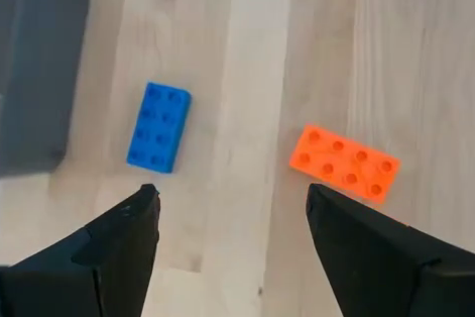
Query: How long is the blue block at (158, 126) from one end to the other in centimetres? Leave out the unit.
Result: 6.3
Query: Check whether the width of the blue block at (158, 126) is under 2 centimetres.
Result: No.
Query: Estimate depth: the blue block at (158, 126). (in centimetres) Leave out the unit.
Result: 24.0
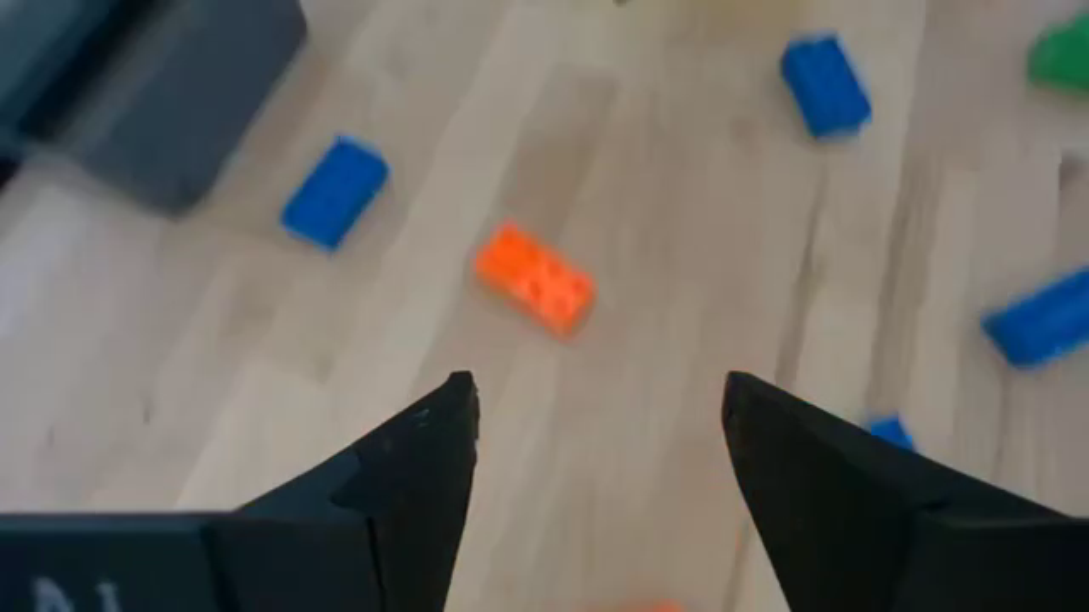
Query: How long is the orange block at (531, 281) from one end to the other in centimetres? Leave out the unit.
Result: 6.9
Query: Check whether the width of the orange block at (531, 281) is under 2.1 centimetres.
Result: No.
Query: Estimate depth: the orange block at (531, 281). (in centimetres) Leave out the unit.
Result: 30.1
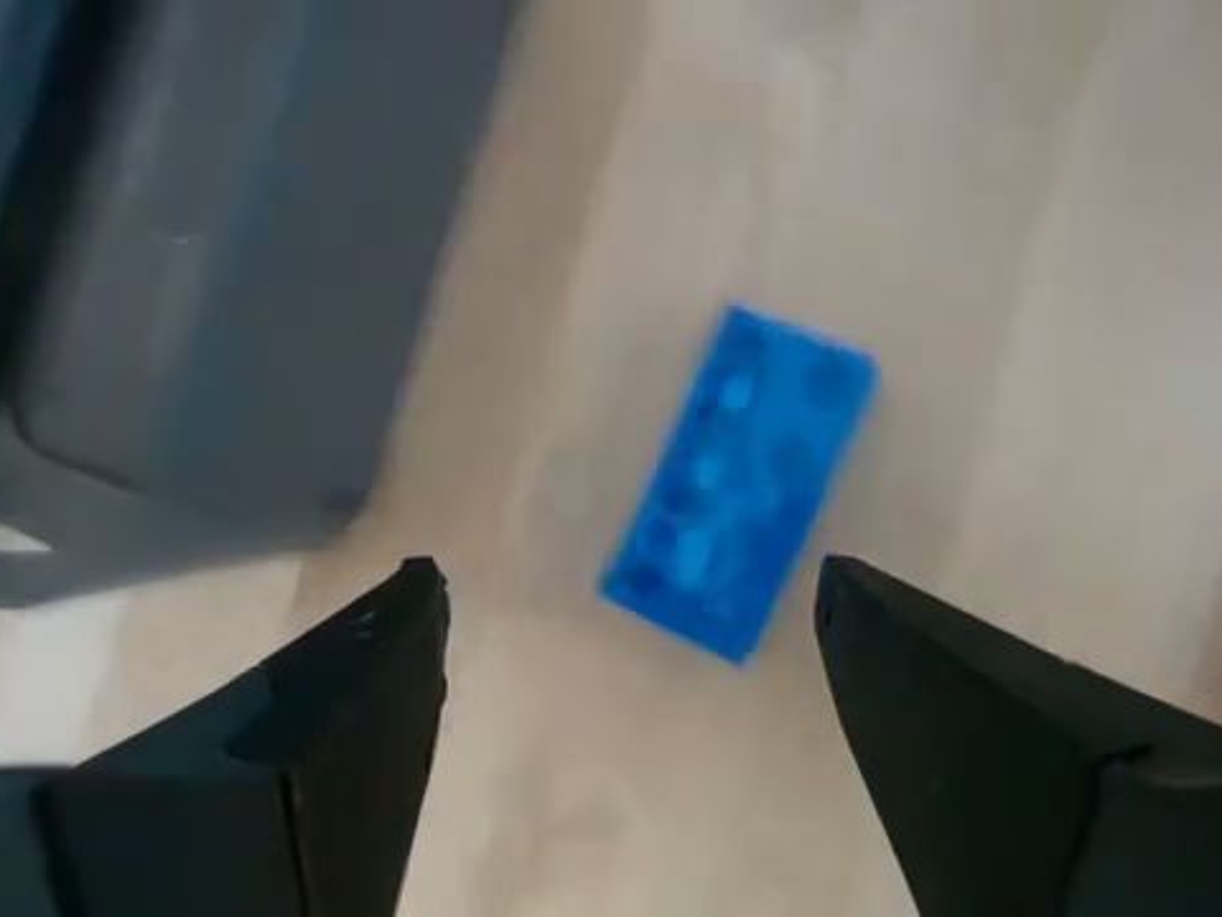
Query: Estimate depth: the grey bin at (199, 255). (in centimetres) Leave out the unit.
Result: 21.9
